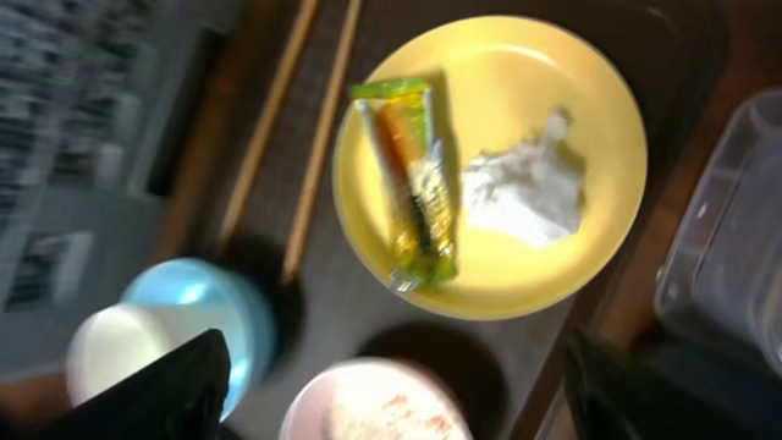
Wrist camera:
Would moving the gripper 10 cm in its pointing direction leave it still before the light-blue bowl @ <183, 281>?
Yes.
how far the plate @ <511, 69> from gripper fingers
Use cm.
22.4
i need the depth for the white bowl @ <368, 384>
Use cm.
27.2
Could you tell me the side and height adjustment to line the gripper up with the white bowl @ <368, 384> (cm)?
1.4 to the left; 14.6 down
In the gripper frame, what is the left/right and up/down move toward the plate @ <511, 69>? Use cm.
7.9 to the right; 5.3 up
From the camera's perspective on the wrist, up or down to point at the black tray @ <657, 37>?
up
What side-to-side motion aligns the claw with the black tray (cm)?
15.9 to the right
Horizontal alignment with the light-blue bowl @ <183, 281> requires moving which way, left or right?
left
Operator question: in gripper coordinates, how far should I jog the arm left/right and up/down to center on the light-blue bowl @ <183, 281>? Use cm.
15.1 to the left; 9.2 down
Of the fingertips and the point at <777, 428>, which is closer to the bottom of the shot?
The point at <777, 428>.
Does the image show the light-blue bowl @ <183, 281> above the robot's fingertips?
Yes.
